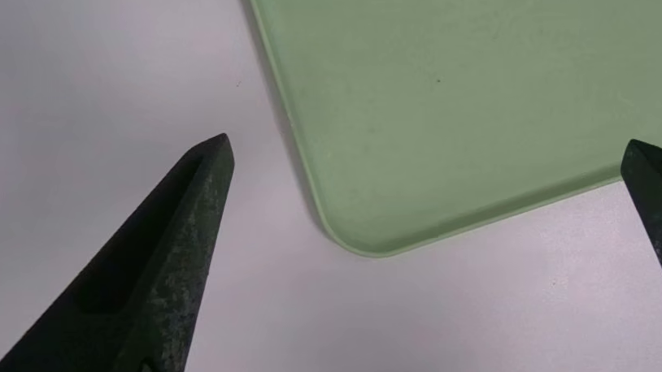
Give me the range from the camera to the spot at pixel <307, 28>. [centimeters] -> 29.9 cm
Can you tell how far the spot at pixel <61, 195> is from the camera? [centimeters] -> 31.0 cm
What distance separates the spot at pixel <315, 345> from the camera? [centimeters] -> 31.1 cm
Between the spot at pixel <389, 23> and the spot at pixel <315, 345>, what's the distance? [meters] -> 0.191 m
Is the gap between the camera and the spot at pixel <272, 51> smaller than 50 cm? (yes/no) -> yes
